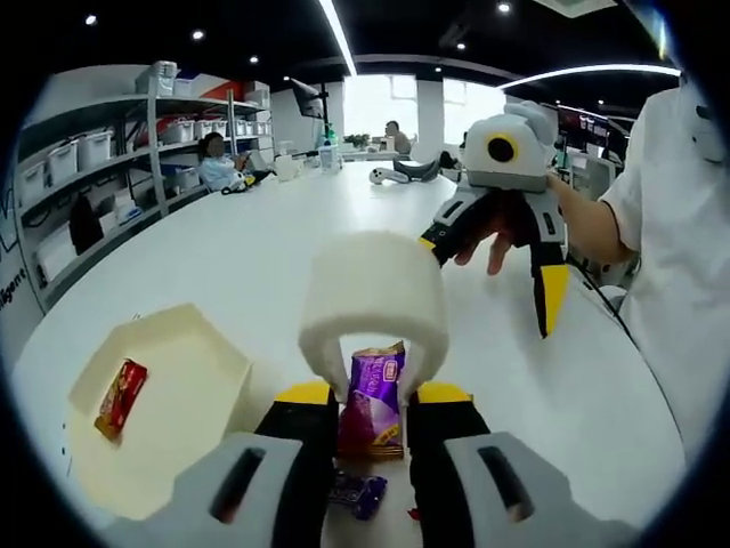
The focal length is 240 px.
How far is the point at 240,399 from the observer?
0.108 metres

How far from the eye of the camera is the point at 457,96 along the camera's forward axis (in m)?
4.250

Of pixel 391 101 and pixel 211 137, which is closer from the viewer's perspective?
pixel 211 137

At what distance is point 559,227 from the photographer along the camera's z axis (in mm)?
145

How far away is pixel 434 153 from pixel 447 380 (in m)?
5.539

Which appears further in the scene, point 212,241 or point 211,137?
point 211,137

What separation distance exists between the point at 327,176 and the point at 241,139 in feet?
10.151

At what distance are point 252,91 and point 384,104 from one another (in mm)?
2876

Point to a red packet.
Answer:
(120, 399)

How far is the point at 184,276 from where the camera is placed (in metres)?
0.288

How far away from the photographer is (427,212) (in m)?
0.479

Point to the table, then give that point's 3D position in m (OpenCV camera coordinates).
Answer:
[285, 240], at (-0.141, -0.055, 0.382)

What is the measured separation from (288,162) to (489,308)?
3.390 feet

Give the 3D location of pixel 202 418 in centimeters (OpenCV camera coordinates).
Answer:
(-11.5, 9.9, 11.2)

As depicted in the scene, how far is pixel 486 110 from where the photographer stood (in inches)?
169.83

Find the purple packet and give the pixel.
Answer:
(376, 395)

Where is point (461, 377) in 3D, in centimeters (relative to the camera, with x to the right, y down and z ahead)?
(6.6, 7.5, 15.3)

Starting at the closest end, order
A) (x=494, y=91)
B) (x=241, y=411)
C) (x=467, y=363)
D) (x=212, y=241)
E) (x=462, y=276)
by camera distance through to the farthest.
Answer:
(x=241, y=411)
(x=467, y=363)
(x=462, y=276)
(x=212, y=241)
(x=494, y=91)

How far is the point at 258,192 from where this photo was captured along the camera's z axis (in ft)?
2.690

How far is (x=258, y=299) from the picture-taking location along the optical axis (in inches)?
9.49
